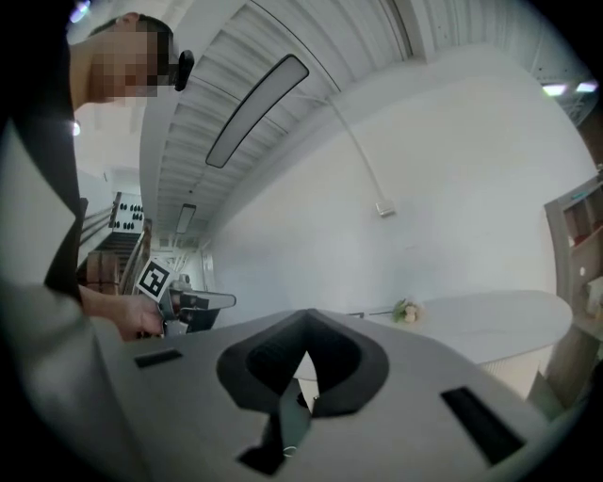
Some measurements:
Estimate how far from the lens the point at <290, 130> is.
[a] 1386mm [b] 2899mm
[a] 1386mm
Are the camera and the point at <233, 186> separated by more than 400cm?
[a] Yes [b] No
[b] No
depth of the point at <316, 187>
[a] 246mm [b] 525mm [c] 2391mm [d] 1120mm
[d] 1120mm
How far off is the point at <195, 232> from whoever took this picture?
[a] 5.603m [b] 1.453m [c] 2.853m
[c] 2.853m
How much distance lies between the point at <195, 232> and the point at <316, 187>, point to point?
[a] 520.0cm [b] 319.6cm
[b] 319.6cm
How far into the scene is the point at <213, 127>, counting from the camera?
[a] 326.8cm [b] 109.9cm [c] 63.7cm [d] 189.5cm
[b] 109.9cm
